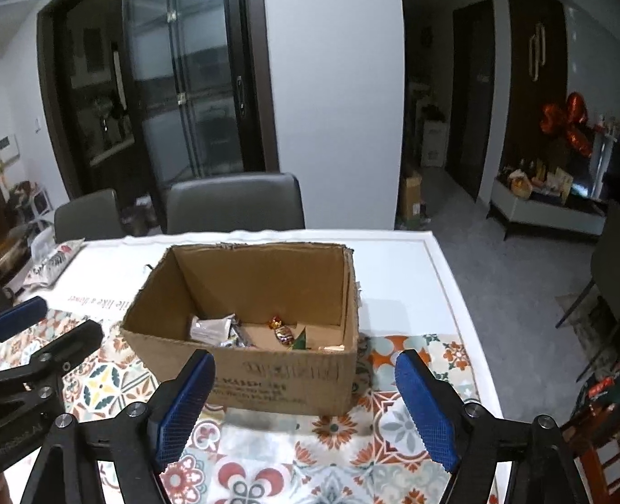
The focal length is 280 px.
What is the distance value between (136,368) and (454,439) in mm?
447

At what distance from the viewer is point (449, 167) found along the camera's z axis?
3.026m

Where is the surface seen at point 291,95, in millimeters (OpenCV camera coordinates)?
(-79, -715, 1129)

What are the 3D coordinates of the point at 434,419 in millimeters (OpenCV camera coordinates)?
(42, 54, 74)

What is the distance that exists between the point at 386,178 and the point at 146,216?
6.592ft

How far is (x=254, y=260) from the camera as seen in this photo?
34.0 centimetres

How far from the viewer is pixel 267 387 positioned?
0.814ft

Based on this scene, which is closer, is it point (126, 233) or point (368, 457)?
point (368, 457)

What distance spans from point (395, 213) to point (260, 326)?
4.306ft

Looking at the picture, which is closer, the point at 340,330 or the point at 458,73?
the point at 340,330

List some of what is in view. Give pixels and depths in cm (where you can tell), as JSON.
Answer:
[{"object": "white snack bag", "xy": [54, 259]}, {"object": "red-gold wrapped candy", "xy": [283, 332], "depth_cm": 37.8}]

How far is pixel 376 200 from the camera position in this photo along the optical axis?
1416 mm

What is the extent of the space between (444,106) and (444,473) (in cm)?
368.0

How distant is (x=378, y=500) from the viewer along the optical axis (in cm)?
20.3

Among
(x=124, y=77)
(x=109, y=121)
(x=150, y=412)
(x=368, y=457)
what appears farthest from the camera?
(x=109, y=121)

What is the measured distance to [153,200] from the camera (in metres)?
1.567

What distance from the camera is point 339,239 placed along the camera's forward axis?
2.000ft

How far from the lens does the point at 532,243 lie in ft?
5.965
